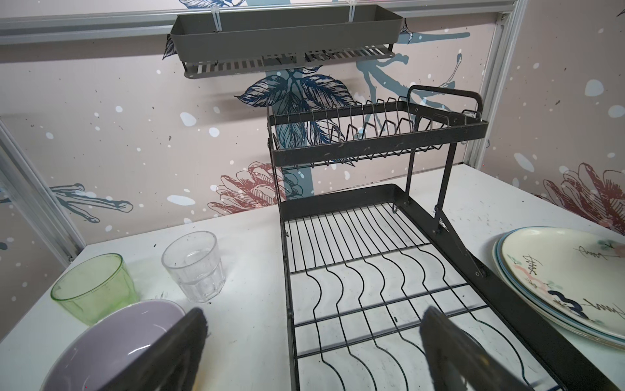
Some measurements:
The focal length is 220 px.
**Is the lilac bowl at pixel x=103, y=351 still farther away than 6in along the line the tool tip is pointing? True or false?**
False.

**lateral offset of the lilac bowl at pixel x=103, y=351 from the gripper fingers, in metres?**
0.218m to the left.

